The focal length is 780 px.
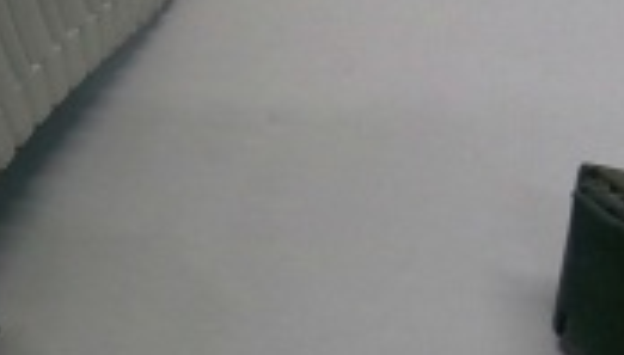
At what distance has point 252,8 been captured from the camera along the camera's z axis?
0.495ft

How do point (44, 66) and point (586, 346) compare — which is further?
point (44, 66)

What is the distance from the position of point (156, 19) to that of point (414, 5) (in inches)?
1.94

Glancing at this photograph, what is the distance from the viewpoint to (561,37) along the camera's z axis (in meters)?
0.143

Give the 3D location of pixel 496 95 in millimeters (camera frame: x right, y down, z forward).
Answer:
(30, -14, 135)

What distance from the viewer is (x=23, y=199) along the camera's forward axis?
4.88 inches

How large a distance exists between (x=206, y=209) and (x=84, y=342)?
1.10 inches

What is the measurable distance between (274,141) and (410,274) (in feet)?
0.106

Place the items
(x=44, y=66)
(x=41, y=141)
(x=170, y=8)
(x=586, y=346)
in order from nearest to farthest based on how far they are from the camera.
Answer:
(x=586, y=346) → (x=44, y=66) → (x=41, y=141) → (x=170, y=8)

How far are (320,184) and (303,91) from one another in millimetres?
20

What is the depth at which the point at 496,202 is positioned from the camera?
4.81 inches

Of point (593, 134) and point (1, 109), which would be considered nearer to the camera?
point (1, 109)

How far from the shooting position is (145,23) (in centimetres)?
14.7

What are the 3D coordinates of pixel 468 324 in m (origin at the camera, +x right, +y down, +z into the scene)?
(0.021, 0.020, 0.110)

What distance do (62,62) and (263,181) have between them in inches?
1.44

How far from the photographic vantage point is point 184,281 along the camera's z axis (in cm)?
11.4

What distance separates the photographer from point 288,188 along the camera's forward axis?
0.124 m

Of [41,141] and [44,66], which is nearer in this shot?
[44,66]

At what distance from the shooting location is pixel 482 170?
0.412ft

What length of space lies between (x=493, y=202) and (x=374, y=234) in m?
0.019

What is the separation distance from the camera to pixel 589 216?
88 mm

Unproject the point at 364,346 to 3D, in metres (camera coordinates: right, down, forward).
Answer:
(0.007, 0.023, 0.108)

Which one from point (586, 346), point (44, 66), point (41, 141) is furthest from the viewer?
point (41, 141)
